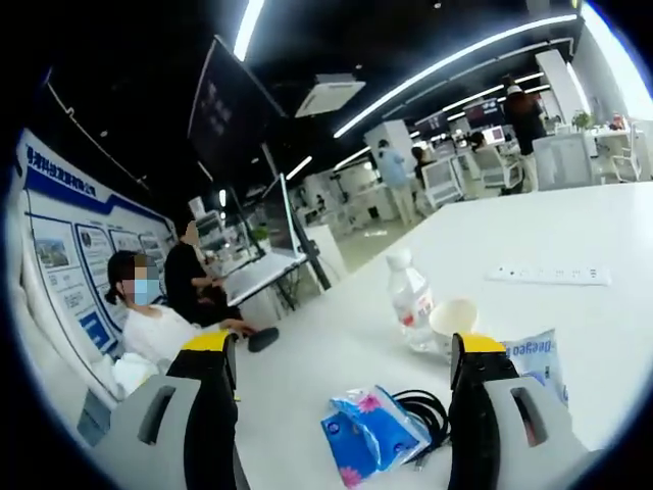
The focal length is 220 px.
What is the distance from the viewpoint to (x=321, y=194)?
16.973ft

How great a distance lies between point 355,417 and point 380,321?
9.94 inches

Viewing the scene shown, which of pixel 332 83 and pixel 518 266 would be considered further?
pixel 332 83

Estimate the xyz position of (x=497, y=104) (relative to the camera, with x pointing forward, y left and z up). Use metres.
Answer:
(2.095, -2.354, 1.985)

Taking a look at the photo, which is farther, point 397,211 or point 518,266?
point 397,211

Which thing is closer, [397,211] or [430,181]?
[430,181]

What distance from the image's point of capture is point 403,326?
0.980ft

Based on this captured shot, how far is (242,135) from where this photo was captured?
22.46 inches

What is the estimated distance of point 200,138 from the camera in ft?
2.302

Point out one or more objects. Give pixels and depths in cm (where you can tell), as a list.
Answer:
- bottle [411, 301]: 27.2 cm
- tissue pack [372, 434]
- black cable [423, 408]

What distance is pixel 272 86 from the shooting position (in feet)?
7.941

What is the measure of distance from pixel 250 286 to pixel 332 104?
3649 mm

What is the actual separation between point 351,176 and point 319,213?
1209 mm

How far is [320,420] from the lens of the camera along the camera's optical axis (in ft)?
0.776

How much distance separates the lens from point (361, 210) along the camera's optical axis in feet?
16.876

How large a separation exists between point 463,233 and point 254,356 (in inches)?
28.99

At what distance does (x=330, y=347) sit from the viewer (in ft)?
1.356

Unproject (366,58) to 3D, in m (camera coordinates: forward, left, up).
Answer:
(2.461, -0.421, 2.764)
